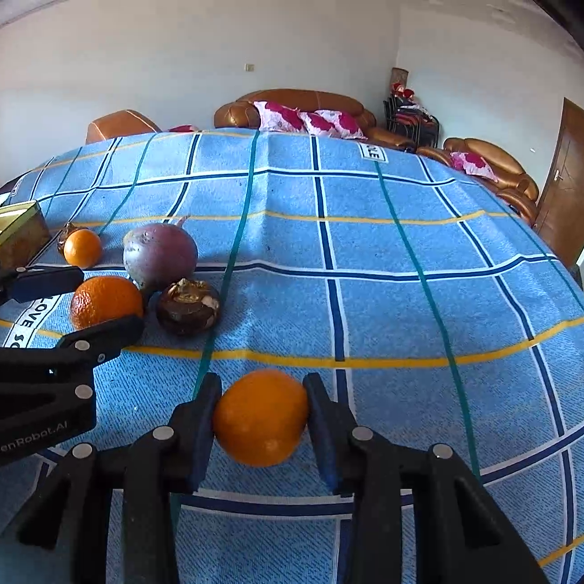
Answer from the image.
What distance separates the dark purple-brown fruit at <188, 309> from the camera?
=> 15.6 cm.
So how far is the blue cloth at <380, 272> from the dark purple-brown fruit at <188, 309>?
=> 14.7 cm.
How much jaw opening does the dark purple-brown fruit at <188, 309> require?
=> 3.8 cm.
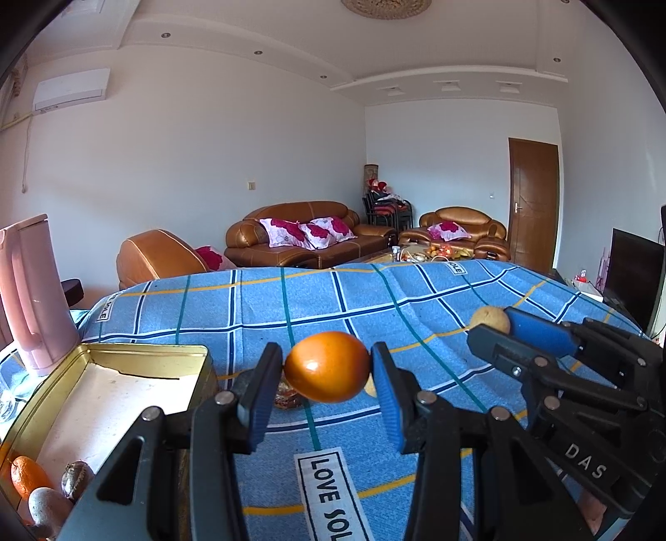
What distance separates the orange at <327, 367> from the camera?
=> 10.4 cm.
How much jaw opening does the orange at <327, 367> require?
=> 3.9 cm.
